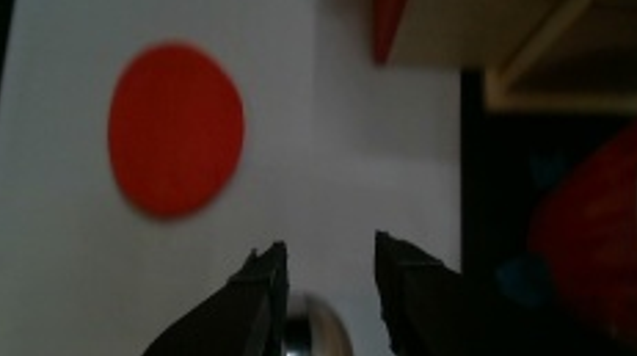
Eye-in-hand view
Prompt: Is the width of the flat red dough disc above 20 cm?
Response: No

